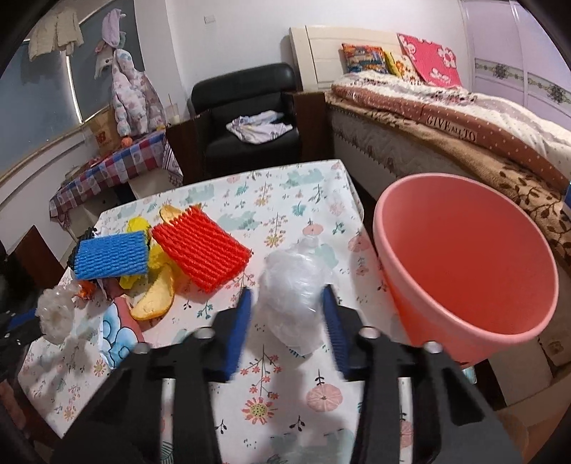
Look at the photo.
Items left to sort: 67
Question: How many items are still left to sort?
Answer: 67 items

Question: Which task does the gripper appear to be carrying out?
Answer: Picking up crumpled white material

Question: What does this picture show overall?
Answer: A robot gripper is over a table with a floral-patterned covering that holds colourful cloths, a crumpled white item and a round red container, with a black chair and a bed or sofa behind.

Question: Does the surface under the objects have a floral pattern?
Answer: Yes, it does.

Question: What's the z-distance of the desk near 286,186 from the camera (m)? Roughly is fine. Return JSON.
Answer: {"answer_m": 0.32}

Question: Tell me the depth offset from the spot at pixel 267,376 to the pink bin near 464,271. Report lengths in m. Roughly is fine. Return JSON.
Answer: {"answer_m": 0.11}

